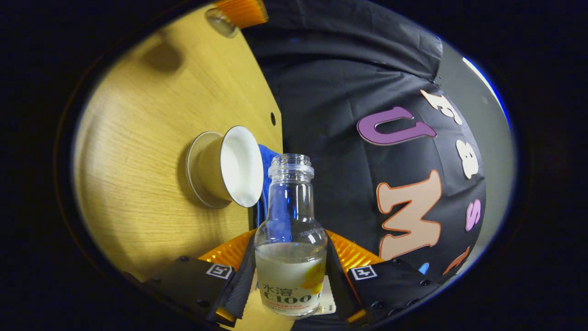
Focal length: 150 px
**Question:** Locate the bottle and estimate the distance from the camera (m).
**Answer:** (291, 258), 0.086 m

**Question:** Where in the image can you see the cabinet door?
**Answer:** I'd need a view that shows the cabinet door, and this one doesn't.

